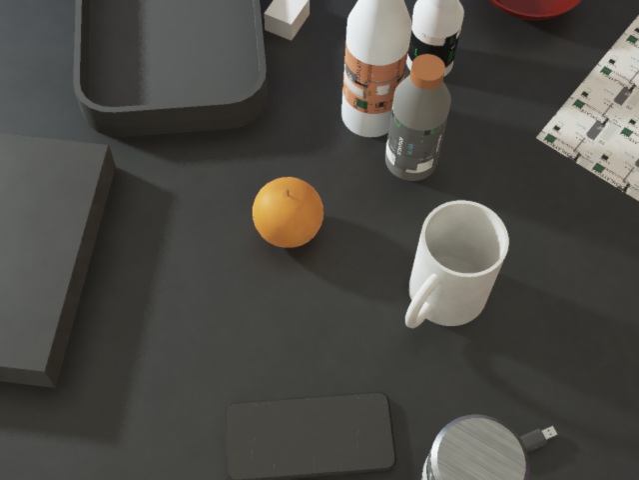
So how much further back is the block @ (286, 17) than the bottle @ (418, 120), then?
Depth difference is 15.7 centimeters.

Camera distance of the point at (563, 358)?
That's 83.8 centimeters.

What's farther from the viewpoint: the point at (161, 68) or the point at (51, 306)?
The point at (161, 68) is further away.

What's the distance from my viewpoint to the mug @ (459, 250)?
Its depth is about 86.9 centimeters.

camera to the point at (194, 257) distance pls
Looks like 88.2 centimeters.

